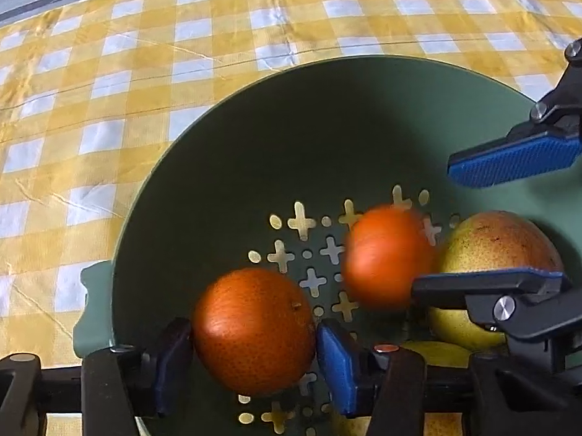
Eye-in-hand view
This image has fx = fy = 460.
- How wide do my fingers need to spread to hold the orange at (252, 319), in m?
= 0.040
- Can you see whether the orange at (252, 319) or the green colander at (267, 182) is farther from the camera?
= green colander
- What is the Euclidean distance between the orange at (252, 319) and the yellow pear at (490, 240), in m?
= 0.099
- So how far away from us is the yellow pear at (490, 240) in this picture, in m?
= 0.165
